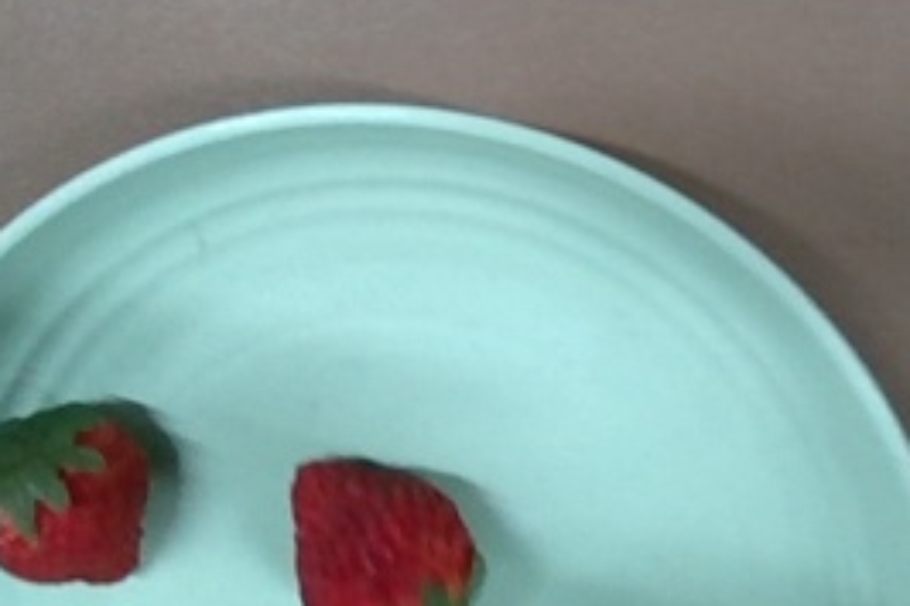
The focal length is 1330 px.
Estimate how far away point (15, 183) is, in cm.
24.4
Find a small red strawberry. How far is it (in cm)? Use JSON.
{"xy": [388, 566], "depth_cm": 22.4}
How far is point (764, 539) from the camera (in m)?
0.241
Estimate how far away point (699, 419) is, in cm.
23.8
